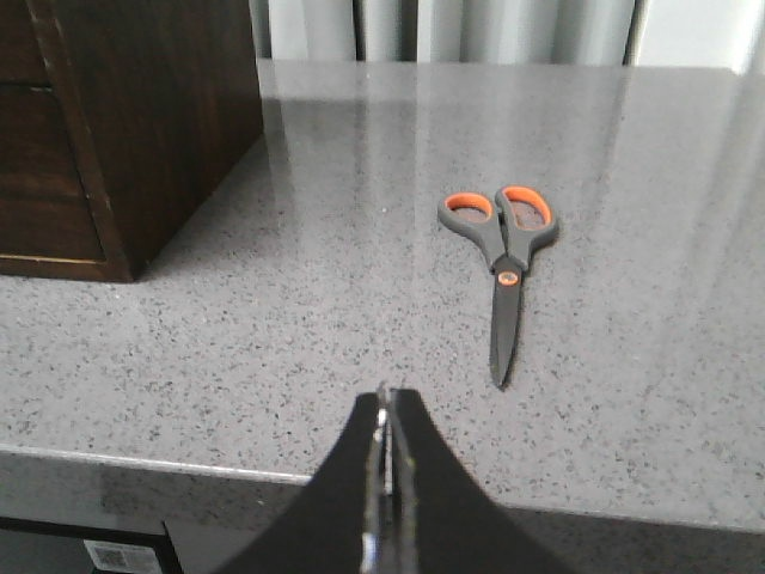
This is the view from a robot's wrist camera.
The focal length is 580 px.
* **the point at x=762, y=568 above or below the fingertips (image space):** below
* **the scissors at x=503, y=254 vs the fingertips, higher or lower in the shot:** higher
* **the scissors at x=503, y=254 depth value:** 14.1 inches
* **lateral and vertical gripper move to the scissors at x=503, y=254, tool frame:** 2.9 inches to the right, 1.7 inches down
